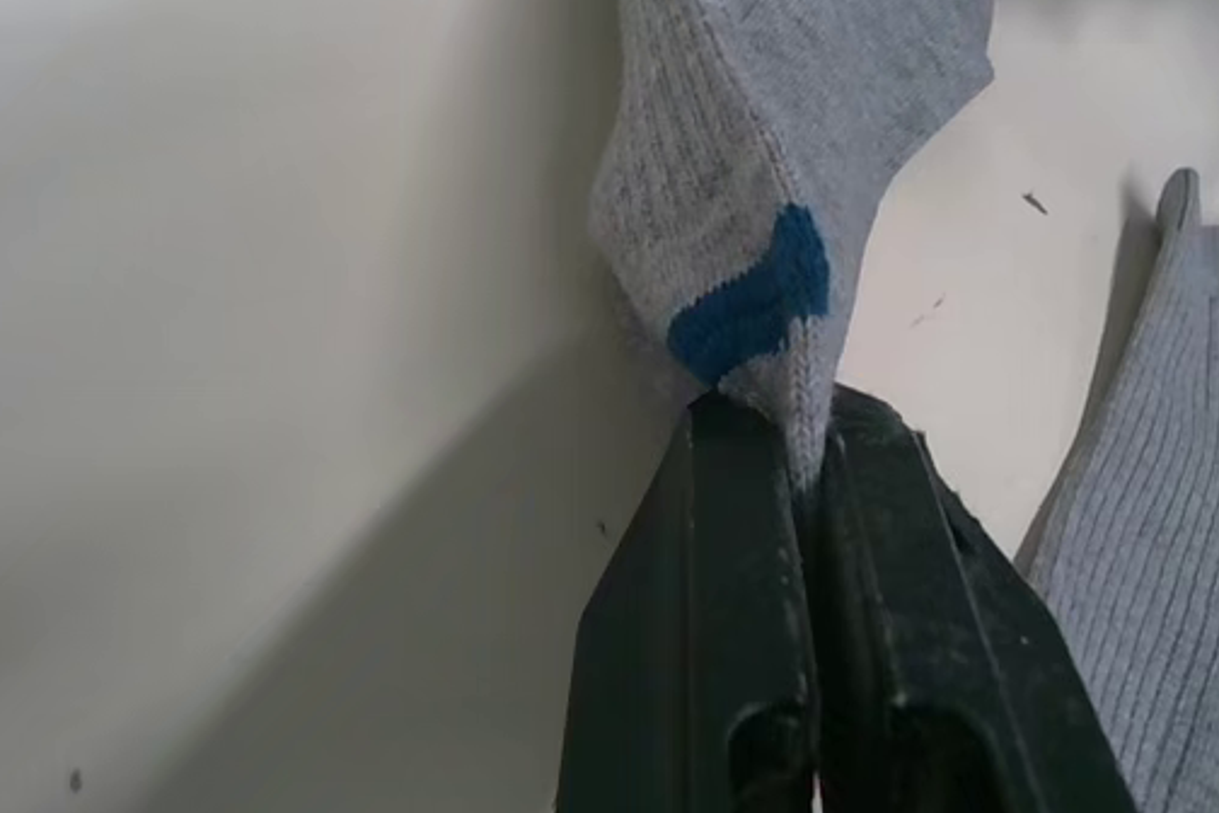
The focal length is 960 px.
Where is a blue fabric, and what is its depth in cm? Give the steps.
Pixel: (734, 325)
Edge pixels: (693, 371), (821, 245)
Apparent span = sqrt((821 - 693)^2 + (371 - 245)^2) = 180 px
True span ≈ 1.6 cm
Depth = focal length * true span / apparent span = 960 * 1.6 / 180 = 8.5 cm
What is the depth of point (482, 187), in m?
0.117
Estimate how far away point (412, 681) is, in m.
0.096
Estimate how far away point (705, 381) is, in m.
0.087
